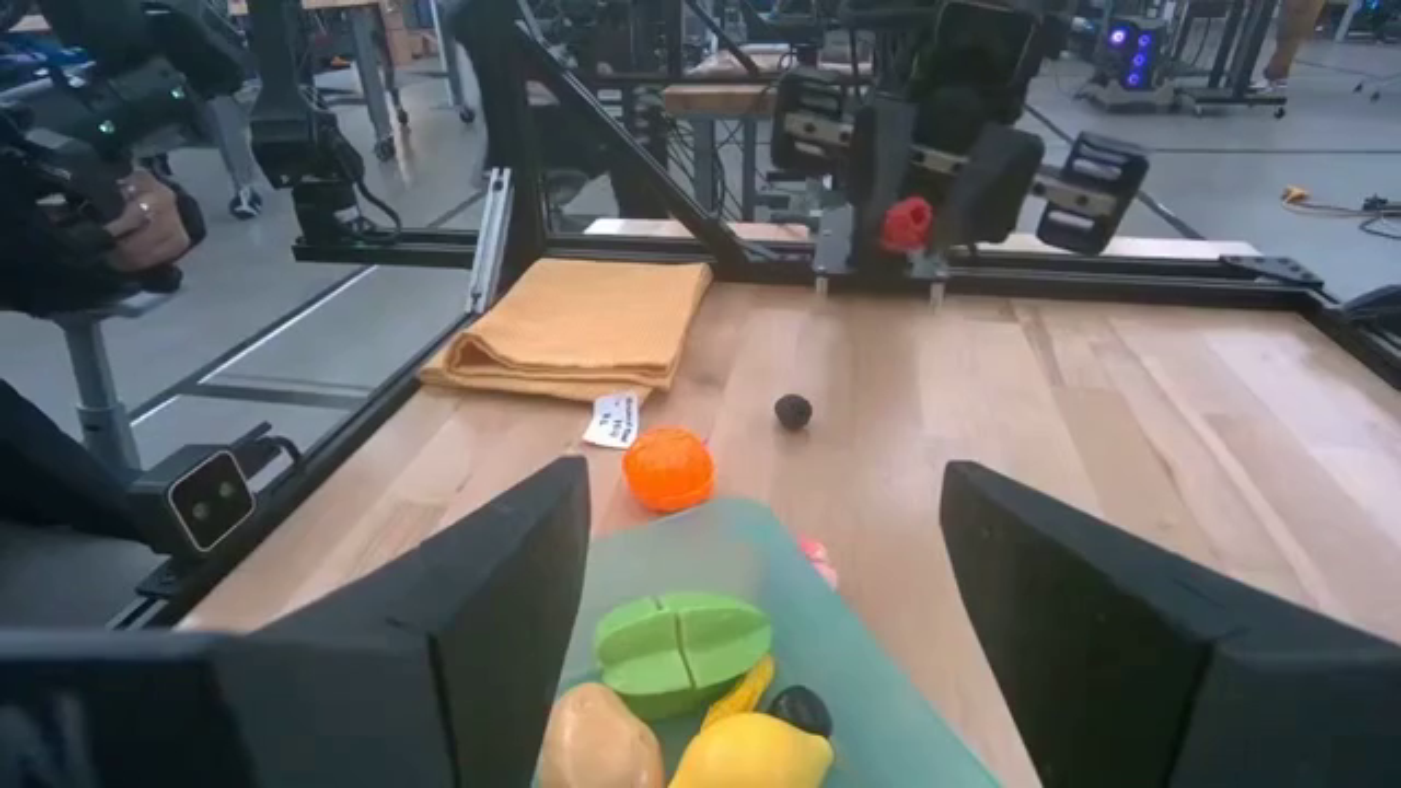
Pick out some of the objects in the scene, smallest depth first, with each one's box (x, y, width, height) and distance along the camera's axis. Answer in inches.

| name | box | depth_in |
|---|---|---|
| brown toy potato | [541, 683, 122, 105] | 9.9 |
| translucent green tray | [560, 499, 436, 289] | 10.1 |
| small black ball | [768, 685, 66, 53] | 10.8 |
| yellow toy fruit | [700, 654, 75, 75] | 11.1 |
| green toy vegetable | [593, 593, 180, 127] | 11.2 |
| orange toy fruit | [624, 427, 90, 85] | 15.7 |
| small black ball | [775, 394, 37, 37] | 18.6 |
| white paper tag | [582, 392, 57, 57] | 18.9 |
| folded orange cloth | [420, 258, 291, 143] | 22.5 |

